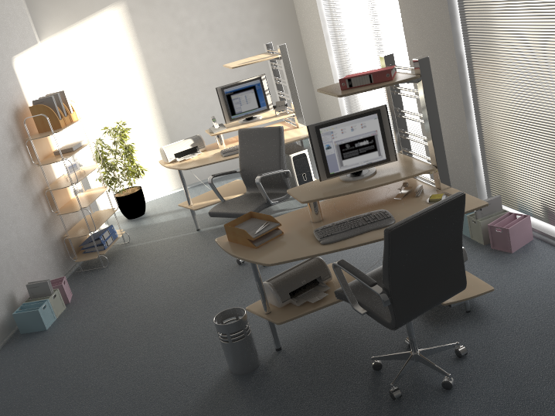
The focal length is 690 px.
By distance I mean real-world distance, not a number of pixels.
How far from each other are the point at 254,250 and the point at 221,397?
91 cm

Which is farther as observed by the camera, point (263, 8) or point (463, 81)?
point (263, 8)

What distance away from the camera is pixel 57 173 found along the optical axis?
690 cm

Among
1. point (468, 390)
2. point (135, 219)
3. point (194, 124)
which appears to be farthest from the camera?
point (194, 124)

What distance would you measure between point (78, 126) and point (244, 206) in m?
3.37

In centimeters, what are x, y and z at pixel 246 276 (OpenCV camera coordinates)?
(-26, 57, 565)

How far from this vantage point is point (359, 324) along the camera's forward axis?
14.7 feet

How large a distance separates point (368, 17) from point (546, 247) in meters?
3.04

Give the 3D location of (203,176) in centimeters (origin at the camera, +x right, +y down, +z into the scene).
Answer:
(-93, -39, 867)

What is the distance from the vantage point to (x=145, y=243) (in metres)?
7.04

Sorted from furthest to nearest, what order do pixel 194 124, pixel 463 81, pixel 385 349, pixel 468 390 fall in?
pixel 194 124, pixel 463 81, pixel 385 349, pixel 468 390

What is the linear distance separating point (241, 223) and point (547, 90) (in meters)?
2.18

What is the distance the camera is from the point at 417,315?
345 cm

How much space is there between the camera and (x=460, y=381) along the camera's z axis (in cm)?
366

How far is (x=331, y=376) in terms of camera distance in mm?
4008

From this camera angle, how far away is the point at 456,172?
232 inches

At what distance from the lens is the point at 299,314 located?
422 centimetres

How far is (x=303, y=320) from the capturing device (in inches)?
186

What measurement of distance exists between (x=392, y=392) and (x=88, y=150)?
5621 mm

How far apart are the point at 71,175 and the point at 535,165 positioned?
4.22 metres

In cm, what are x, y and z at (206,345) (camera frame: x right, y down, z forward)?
(-49, 95, 473)

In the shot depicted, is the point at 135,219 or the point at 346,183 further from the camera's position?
the point at 135,219
